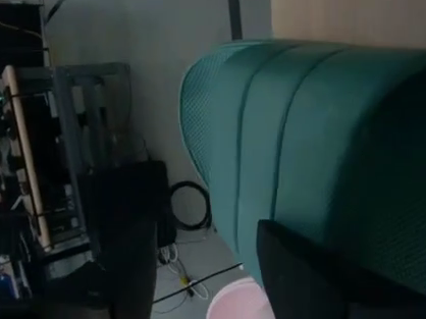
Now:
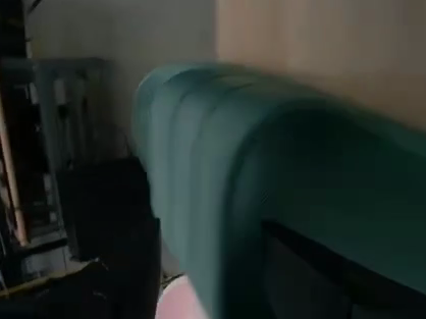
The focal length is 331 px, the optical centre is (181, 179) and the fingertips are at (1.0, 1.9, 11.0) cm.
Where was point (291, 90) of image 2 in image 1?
[398, 50]
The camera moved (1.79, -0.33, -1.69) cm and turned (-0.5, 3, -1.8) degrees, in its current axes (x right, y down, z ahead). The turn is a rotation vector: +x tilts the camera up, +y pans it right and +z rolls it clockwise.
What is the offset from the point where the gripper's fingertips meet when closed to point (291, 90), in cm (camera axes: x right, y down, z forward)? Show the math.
Same point in image 1: (398, 50)
Lens distortion: small
Corrected for the turn = (398, 50) rotated by (0.5, -3, 1.8) degrees = (378, 57)
Disparity in x = 378 - 291 = 87 px
Pixels from centre = 378 - 181 = 197 px
Depth = (focal length × move right - pixels from centre × move ahead) / disparity = (331 × 1.79 - 197 × (-1.69)) / 87 = (592.49 - (-332.93)) / 87 = 925.42 / 87 = 10.6 cm
Right of the camera = (x - centre x) × depth / focal length = (291 - 181) × 10.6 / 331 = 3.5 cm
Down from the camera = (y - centre y) × depth / focal length = (90 - 179) × 10.6 / 331 = -2.9 cm
Offset = (right, down, depth) - fingertips = (3.5, -2.9, 10.6) - (1.0, 1.9, 11.0) = (2.5, -4.8, -0.4) cm
Would the fingertips close on that exact spot? no
